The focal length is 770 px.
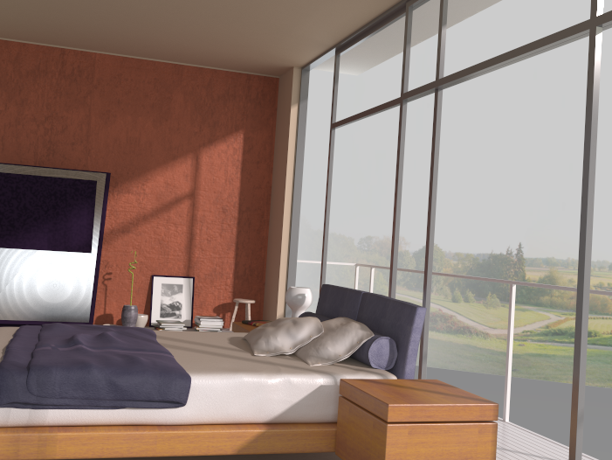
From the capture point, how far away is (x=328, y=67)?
8.27m

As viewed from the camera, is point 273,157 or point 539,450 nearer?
point 539,450

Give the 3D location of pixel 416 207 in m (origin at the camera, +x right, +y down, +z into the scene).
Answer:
(3.58, -0.72, 25.05)

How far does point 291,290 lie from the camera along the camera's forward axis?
6136 millimetres

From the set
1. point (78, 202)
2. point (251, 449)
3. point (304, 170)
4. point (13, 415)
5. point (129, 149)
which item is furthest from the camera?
point (304, 170)

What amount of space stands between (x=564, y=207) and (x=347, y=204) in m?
7.00

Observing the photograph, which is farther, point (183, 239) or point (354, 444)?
point (183, 239)

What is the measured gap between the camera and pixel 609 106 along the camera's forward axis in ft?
75.3

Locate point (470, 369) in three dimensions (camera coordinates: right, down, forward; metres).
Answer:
(5.13, 4.35, 24.19)

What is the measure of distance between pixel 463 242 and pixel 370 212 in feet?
10.6

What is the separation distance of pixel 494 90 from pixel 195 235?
58.5 feet

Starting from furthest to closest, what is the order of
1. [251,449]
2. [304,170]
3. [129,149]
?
1. [304,170]
2. [129,149]
3. [251,449]

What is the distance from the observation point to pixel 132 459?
14.3ft

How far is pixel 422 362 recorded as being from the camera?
207 inches

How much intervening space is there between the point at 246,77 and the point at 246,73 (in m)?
0.04

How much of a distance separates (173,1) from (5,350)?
129 inches

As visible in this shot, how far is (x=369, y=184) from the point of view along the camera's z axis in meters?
25.7

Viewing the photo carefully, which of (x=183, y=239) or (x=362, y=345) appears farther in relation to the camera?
(x=183, y=239)

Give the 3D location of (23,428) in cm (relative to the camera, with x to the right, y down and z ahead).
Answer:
(-131, 92, 367)

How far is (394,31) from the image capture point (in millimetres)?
6737

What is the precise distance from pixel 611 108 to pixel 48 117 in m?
19.1

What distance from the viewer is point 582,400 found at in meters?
3.61

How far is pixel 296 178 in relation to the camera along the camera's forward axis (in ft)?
27.2
